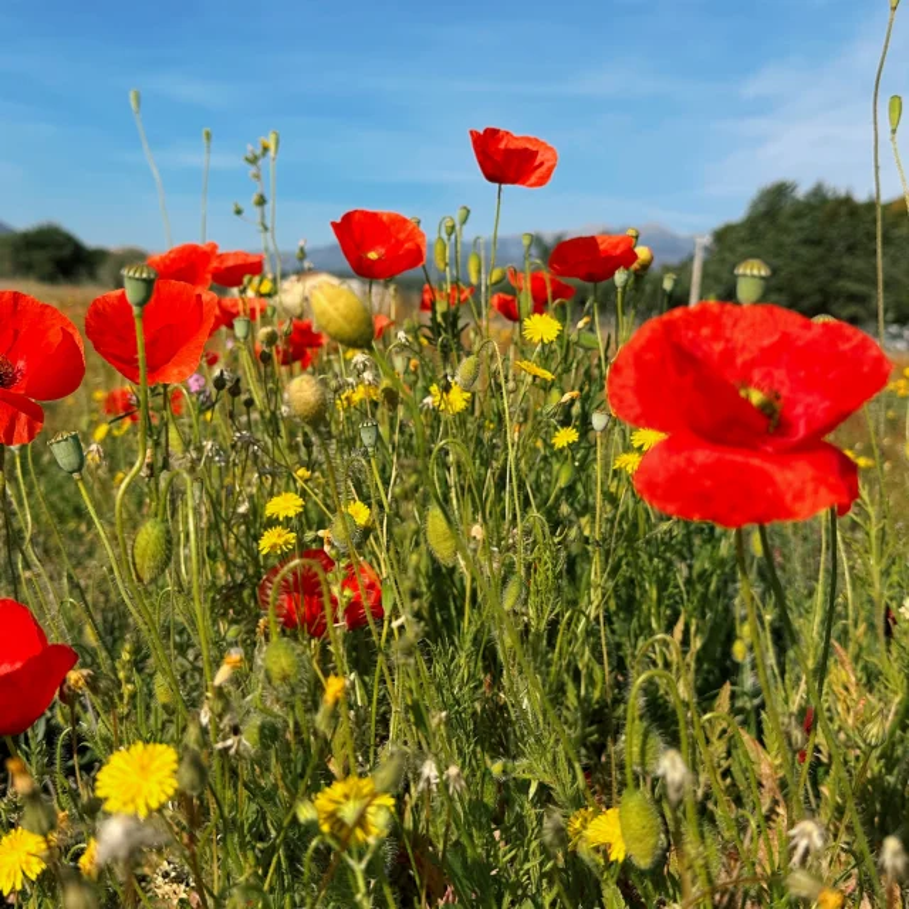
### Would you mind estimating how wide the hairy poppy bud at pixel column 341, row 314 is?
1.4cm

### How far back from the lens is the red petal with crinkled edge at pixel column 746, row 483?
31.7cm

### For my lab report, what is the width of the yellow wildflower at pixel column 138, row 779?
2.2cm

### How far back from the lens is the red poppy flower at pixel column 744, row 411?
34.1cm

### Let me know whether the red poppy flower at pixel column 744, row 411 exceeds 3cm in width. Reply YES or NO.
YES

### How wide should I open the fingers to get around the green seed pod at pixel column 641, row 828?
1.1cm

